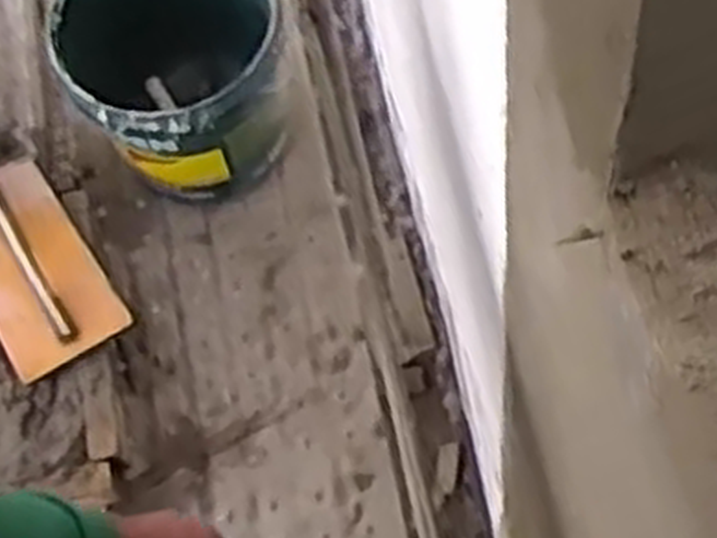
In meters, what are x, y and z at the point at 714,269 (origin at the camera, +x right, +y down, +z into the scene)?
(0.244, 0.001, 0.837)

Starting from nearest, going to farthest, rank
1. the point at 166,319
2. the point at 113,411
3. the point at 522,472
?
the point at 113,411 → the point at 166,319 → the point at 522,472

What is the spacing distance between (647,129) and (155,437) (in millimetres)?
1038

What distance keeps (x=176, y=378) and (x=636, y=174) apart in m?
0.99

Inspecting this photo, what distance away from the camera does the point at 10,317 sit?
1647 millimetres

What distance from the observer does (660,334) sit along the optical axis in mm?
853

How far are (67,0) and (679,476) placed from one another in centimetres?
111.9

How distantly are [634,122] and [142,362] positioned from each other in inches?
41.08

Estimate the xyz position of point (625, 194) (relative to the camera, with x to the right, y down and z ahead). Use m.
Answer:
(0.195, -0.054, 0.893)

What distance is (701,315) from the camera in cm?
83.0

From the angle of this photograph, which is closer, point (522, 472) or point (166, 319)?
point (166, 319)

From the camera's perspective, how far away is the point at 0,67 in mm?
2013

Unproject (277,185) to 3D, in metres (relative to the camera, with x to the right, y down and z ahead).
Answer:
(-0.119, -0.124, 1.848)

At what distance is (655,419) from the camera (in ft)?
2.89

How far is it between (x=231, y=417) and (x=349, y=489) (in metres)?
0.19

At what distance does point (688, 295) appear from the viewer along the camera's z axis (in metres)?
0.83

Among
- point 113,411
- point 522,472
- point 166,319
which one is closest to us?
point 113,411

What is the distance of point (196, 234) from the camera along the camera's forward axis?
1844 mm

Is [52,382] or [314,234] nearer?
[52,382]

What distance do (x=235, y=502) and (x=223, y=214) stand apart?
1.436 feet

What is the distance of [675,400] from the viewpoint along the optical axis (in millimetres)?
840

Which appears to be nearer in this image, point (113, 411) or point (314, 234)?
point (113, 411)

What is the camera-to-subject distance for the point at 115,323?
5.367 feet
